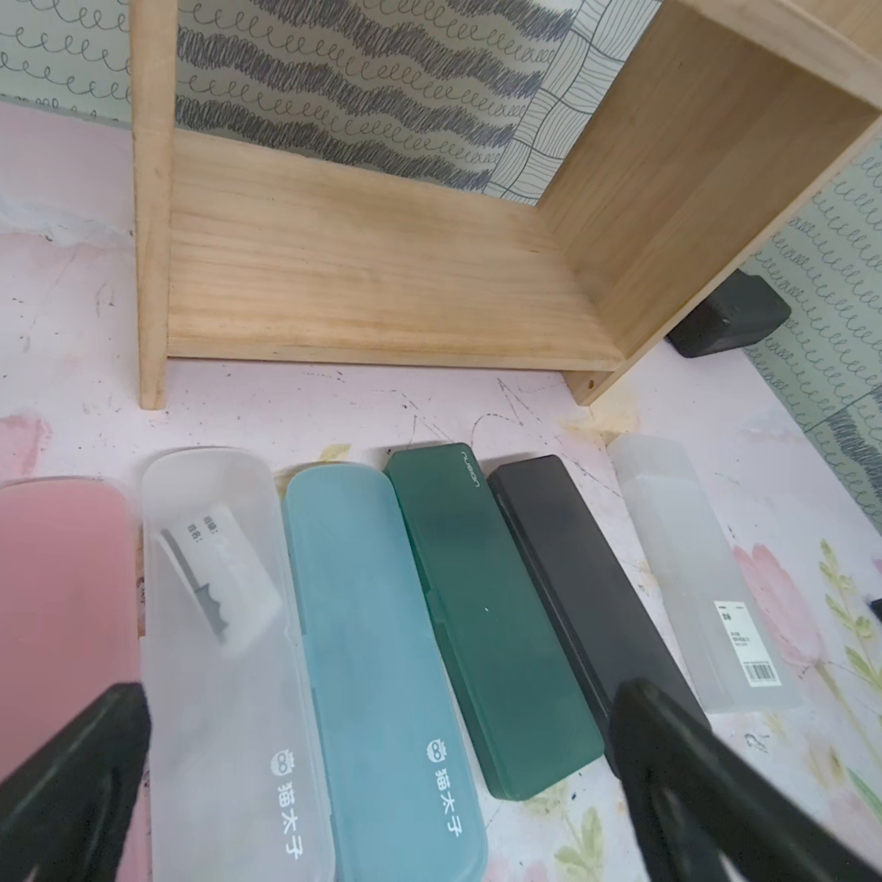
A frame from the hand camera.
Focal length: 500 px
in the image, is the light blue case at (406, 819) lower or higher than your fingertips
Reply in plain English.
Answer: In the image, the light blue case at (406, 819) appears lower than the fingertips.
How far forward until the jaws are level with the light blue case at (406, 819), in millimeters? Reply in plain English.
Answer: Along where the gripper points, the separation between its tips and the light blue case at (406, 819) is 69mm.
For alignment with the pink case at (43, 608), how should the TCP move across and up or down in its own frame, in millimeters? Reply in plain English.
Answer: The alignment correction needed for the pink case at (43, 608) in the end effector's frame is 156mm to the left and 85mm down.
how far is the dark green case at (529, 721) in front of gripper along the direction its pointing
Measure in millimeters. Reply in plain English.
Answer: The approach depth from the fingertips to the dark green case at (529, 721) is about 114mm.
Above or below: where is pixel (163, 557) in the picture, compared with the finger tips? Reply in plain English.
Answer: In the picture, pixel (163, 557) is above the finger tips.
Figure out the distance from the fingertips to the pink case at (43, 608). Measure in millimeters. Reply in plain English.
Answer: The separation between the fingertips and the pink case at (43, 608) measures 207mm.
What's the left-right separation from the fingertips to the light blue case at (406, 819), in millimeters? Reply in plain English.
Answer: To be in line with the light blue case at (406, 819), the fingertips should slide 13mm to the right.
